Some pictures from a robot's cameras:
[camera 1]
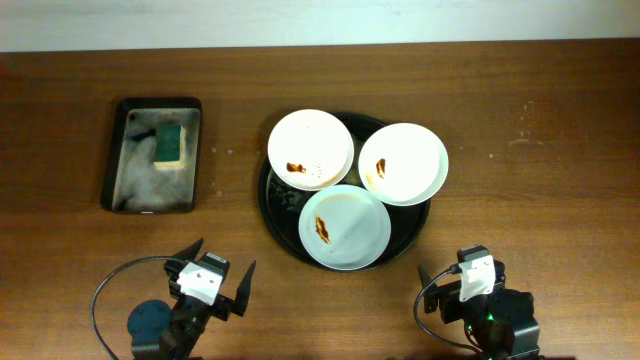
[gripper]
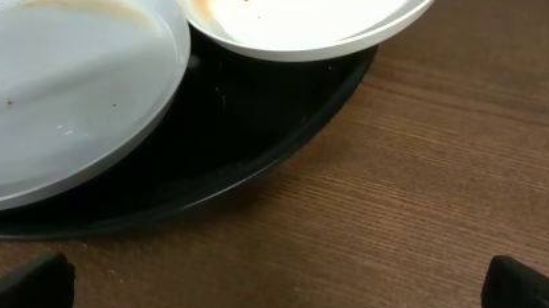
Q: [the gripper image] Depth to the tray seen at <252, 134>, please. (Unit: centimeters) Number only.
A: 23.1
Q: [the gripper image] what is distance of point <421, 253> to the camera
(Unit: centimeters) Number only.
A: 20.4
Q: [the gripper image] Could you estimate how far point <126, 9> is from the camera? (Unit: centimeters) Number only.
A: 27.0
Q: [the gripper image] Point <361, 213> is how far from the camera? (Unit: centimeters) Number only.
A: 21.4
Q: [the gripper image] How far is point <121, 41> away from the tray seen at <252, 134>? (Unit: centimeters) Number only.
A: 10.4
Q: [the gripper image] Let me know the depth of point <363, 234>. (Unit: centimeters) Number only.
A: 20.8
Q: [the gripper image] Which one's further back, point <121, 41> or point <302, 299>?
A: point <121, 41>
